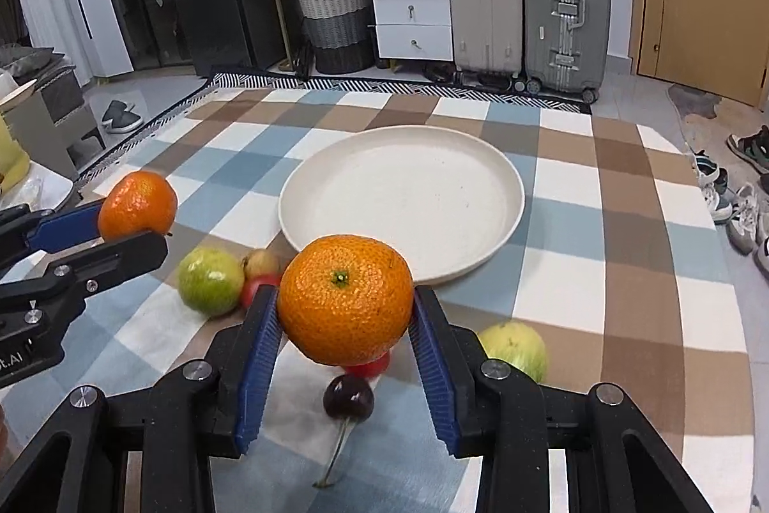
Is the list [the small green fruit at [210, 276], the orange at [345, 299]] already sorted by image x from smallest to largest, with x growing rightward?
yes
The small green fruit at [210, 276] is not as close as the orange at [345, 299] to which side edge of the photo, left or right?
right
